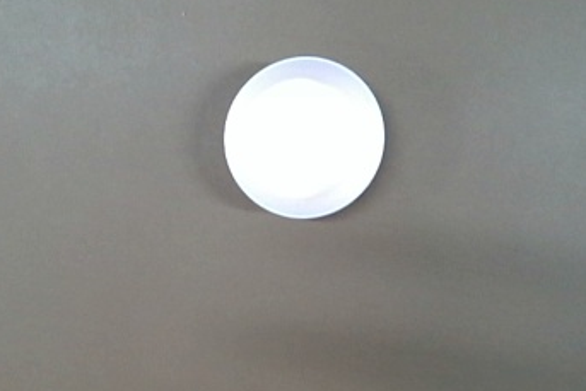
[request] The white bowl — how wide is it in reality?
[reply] Best guess: 123mm.
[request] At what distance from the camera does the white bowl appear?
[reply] The white bowl sits about 527mm away.
